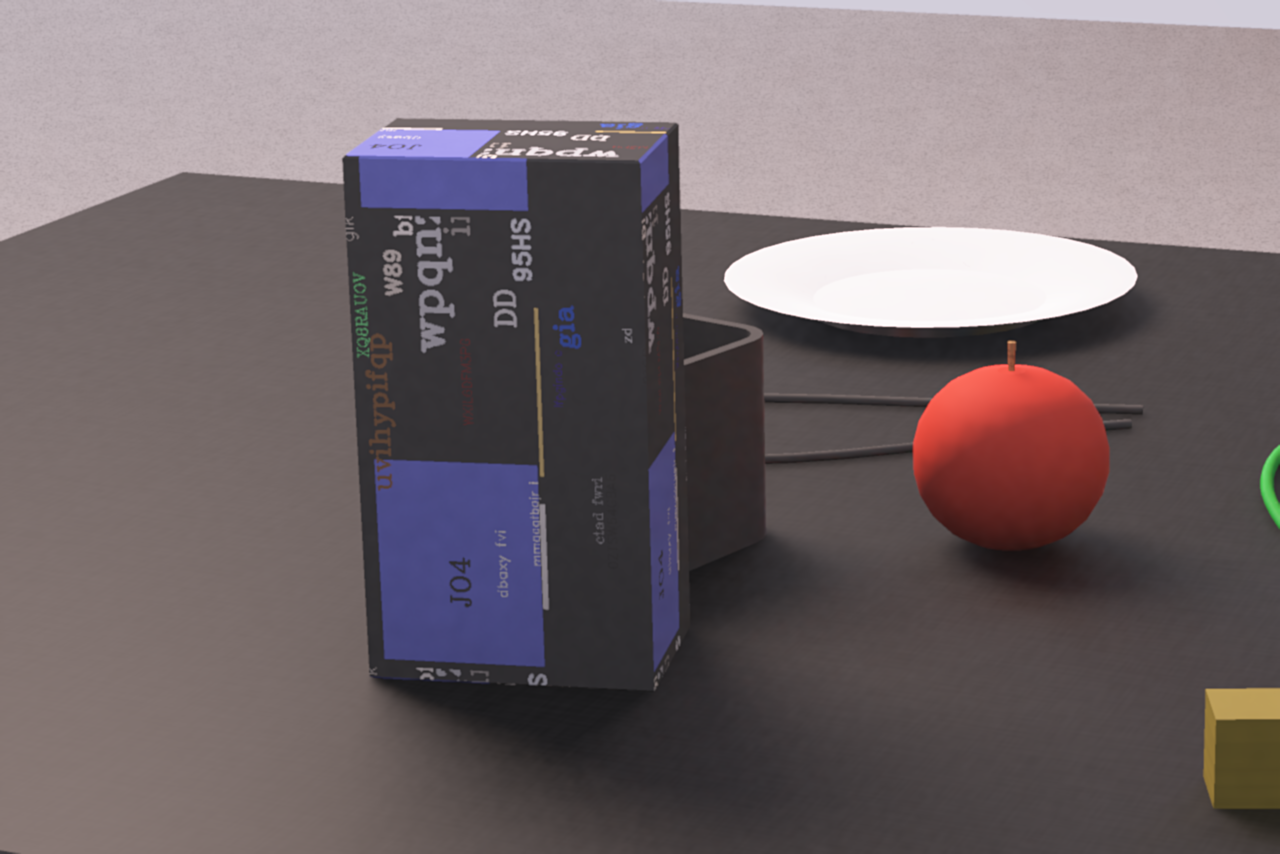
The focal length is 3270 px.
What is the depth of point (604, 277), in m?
0.987
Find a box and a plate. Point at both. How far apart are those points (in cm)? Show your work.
Box: pixel (520, 400), depth ≈ 100.4 cm
Plate: pixel (930, 280), depth ≈ 150.4 cm
Gap in the image plane ≈ 18.0 cm
Depth gap = 150.4 - 100.4 = 50.0 cm
Distance = √(gap in the image plane² + depth gap²) = √(18.0² + 50.0²) = 53.1 cm
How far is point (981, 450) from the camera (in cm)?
111.3
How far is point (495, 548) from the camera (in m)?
1.020
